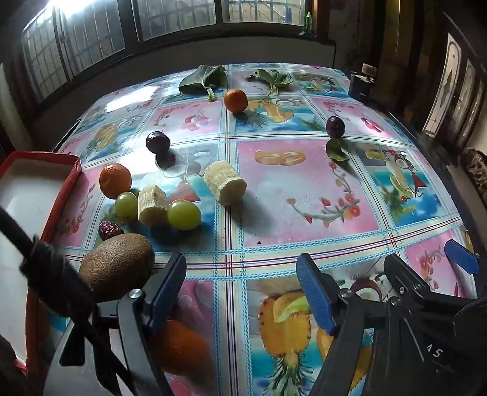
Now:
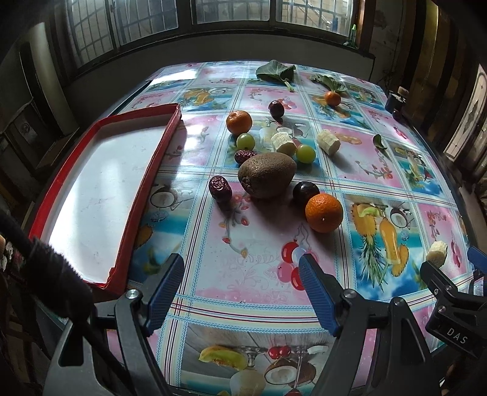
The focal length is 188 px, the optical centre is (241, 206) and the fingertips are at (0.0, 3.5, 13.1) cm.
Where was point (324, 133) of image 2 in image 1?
[217, 169]
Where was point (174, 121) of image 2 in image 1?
[70, 181]
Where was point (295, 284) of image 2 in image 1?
out of view
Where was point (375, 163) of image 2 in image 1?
[328, 192]
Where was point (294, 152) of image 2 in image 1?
[166, 215]
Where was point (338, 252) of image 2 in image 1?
[225, 384]
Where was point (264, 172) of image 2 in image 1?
[94, 279]
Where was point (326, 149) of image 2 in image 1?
[217, 196]
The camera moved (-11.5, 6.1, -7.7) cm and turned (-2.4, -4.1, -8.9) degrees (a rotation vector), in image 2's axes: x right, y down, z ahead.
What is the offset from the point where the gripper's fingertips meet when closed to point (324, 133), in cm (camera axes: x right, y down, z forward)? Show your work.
In image 1: (217, 169)
Lens distortion: too large to triangulate
Depth by eye ≈ 22.6 cm
Right of the camera ≈ 11.3 cm
Down from the camera ≈ -9.9 cm
From the fingertips = (right, down, depth) − fingertips = (11.3, -9.9, 22.6) − (0.0, 3.5, 13.1) = (11.3, -13.4, 9.5) cm
Is that point where the fingertips would close? no
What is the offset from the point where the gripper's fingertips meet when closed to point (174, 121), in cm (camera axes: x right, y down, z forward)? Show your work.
In image 1: (70, 181)
Lens distortion: too large to triangulate
Depth by eye ≈ 25.0 cm
Right of the camera ≈ -10.1 cm
Down from the camera ≈ -12.7 cm
From the fingertips = (right, down, depth) − fingertips = (-10.1, -12.7, 25.0) − (0.0, 3.5, 13.1) = (-10.1, -16.2, 11.9) cm
Is that point where the fingertips would close? no
